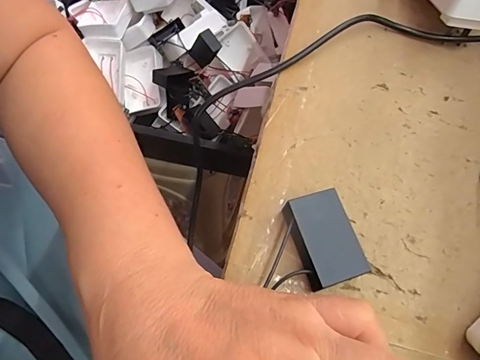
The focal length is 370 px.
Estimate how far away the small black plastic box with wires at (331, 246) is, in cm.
19.9
